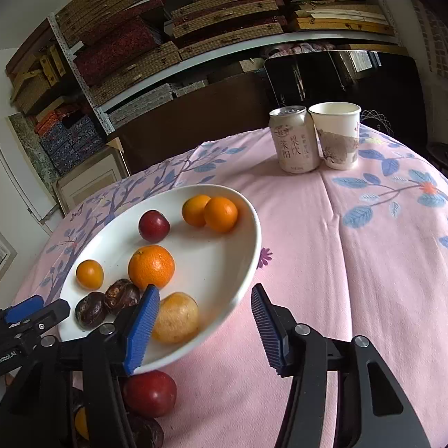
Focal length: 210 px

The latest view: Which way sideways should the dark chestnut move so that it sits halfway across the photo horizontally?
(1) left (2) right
2

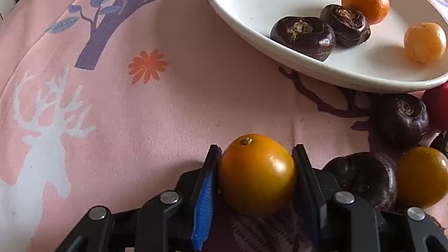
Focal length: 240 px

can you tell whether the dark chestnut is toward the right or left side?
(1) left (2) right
2

